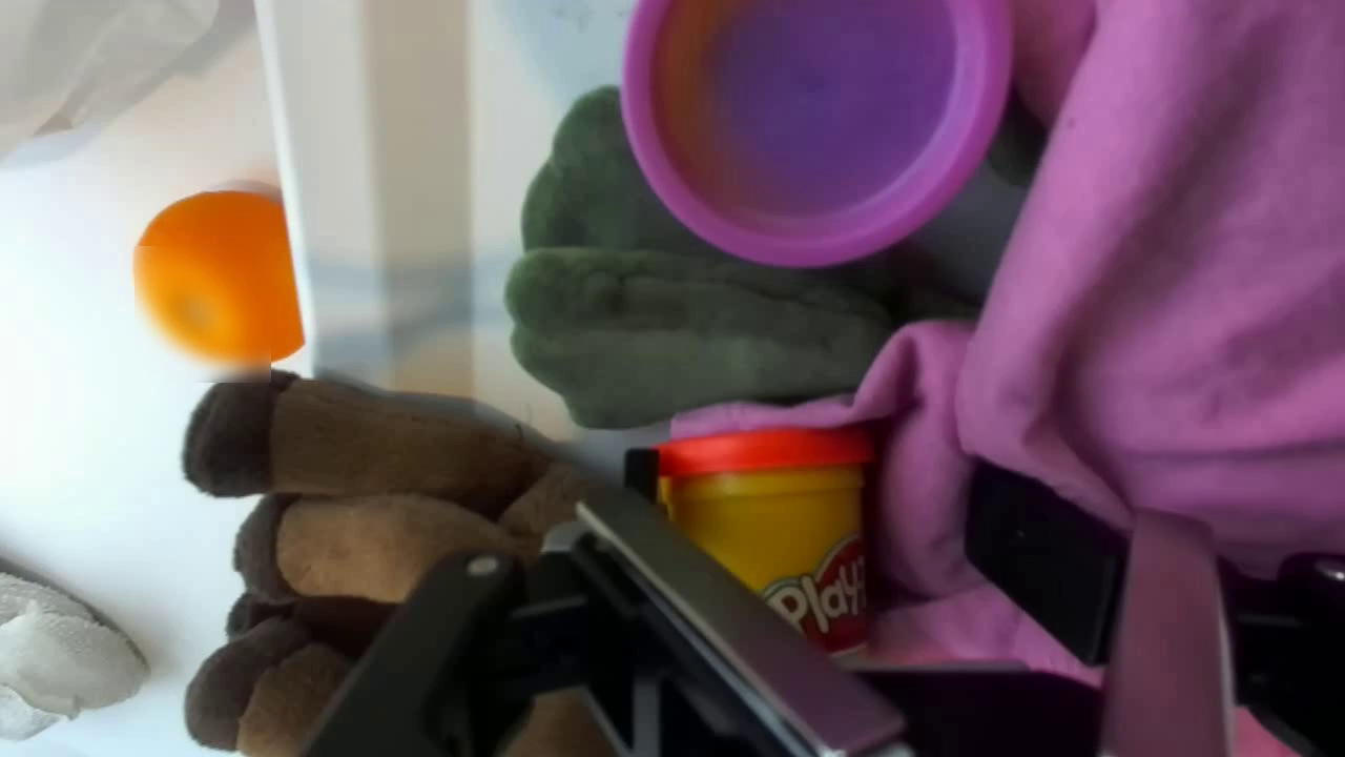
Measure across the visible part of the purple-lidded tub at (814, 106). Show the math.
Actual size ≈ 5.0 cm
Edge pixels: (628, 133), (993, 133)
Size in pixels = 993 - 628 = 365 px
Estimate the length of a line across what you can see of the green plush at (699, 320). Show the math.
Actual size ≈ 3.0 cm
Edge pixels: (699, 260), (699, 406)
Size in pixels = 406 - 260 = 146 px
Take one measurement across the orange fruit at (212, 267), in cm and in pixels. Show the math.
Actual size ≈ 7.0 cm
Edge pixels: (201, 194), (227, 360)
Size in pixels = √((227 - 201)² + (360 - 194)²) = 168 px
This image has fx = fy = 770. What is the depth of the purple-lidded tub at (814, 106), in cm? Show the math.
Depth = focal length × actual size / size in pixels = 770 × 5.0 / 365 = 10.5 cm
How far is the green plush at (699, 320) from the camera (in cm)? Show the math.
Depth = focal length × actual size / size in pixels = 770 × 3.0 / 146 = 15.8 cm
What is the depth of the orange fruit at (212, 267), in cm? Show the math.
Depth = focal length × actual size / size in pixels = 770 × 7.0 / 168 = 32.1 cm
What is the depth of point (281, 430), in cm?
18.2
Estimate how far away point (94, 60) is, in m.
0.269
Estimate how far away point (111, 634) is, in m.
0.531
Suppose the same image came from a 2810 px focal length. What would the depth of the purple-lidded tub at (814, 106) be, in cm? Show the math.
Depth = focal length × actual size / size in pixels = 2810 × 5.0 / 365 = 38.5 cm
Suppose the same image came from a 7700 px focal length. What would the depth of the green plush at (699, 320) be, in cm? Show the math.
Depth = focal length × actual size / size in pixels = 7700 × 3.0 / 146 = 158.2 cm
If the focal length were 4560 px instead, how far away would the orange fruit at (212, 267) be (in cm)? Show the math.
Depth = focal length × actual size / size in pixels = 4560 × 7.0 / 168 = 190.0 cm
